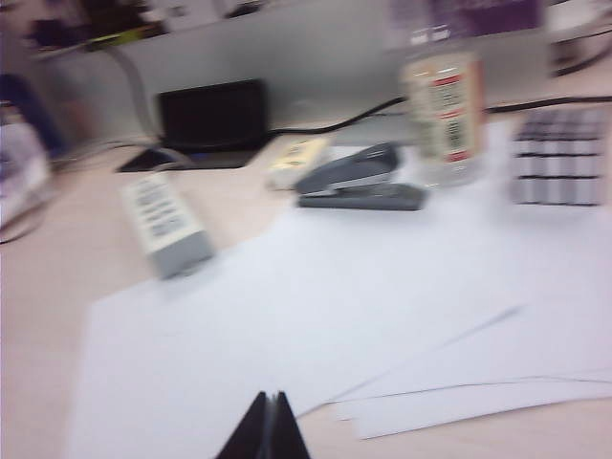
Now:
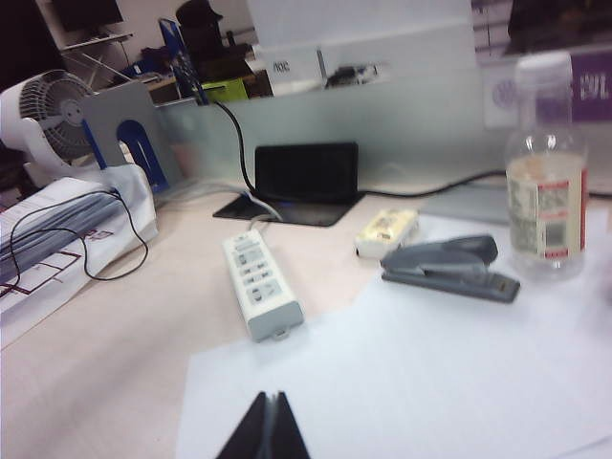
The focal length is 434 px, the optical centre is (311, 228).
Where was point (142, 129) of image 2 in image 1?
[25, 85]
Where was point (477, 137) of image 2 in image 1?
[382, 62]
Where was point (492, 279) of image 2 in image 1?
[402, 189]
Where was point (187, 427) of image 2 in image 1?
[88, 372]
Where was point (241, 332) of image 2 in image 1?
[147, 273]
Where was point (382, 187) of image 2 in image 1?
[292, 126]
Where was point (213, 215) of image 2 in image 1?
[116, 171]
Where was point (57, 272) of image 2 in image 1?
out of view
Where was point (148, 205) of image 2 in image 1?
[39, 164]
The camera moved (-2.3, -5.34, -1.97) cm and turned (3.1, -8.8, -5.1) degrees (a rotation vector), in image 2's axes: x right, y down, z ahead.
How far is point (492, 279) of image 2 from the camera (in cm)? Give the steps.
In image 1: (402, 189)
Lens distortion: small
With the camera's turn undone = (402, 189) rotated by (-3.1, 8.8, 5.1) degrees = (476, 223)
Parallax in y = 223 - 279 = -56 px
Pixels from centre = 223 - 228 = -5 px
Depth = (focal length * move down - pixels from centre * move ahead) / parallax = (434 * (-5.34) - (-5) * (-1.97)) / (-56) = (-2317.56 - 9.85) / (-56) = -2327.41 / (-56) = 41.6 cm
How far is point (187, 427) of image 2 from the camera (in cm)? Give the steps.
In image 1: (88, 372)
Lens distortion: small
With the camera's turn undone = (88, 372) rotated by (-3.1, 8.8, 5.1) degrees = (152, 371)
Parallax in y = 371 - 427 = -56 px
Pixels from centre = 371 - 228 = 143 px
Depth = (focal length * move down - pixels from centre * move ahead) / parallax = (434 * (-5.34) - 143 * (-1.97)) / (-56) = (-2317.56 - (-281.71)) / (-56) = -2035.85 / (-56) = 36.4 cm
